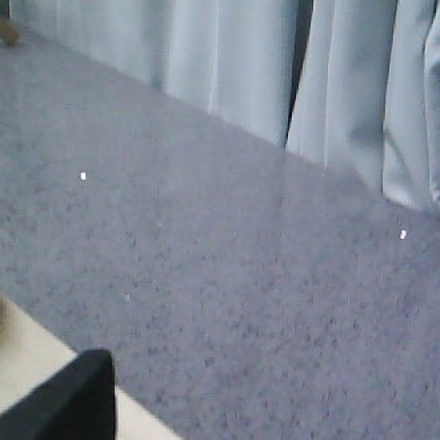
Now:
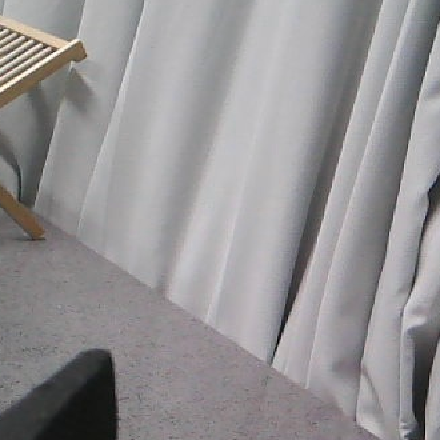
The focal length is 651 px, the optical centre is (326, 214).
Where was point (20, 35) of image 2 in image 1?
out of view
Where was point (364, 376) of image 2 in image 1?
[388, 140]
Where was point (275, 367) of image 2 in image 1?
[289, 149]
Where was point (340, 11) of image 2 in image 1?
out of view
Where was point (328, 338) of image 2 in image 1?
[342, 100]
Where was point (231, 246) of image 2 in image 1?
[220, 13]
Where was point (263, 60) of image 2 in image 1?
out of view
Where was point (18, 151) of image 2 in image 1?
out of view
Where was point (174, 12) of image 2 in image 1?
out of view
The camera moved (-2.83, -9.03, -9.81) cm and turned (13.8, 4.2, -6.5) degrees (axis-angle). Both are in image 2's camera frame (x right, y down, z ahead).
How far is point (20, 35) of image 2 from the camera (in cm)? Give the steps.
In image 1: out of view, so can't triangulate
Estimated depth ≈ 90.7 cm
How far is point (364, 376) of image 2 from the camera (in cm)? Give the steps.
In image 1: (388, 140)
Lens distortion: small
With the camera's turn undone = (388, 140) rotated by (-13.8, -4.2, 6.5) degrees = (339, 302)
Disparity in y = 302 − 376 = -74 px
Pixels from centre = 302 − 214 = 88 px
Depth = (focal length × move down − pixels from centre × move ahead) ÷ disparity = (651 × (-9.03) − 88 × (-9.81)) ÷ (-74) = (-5878.53 − (-863.28)) ÷ (-74) = -5015.25 ÷ (-74) = 67.8 cm
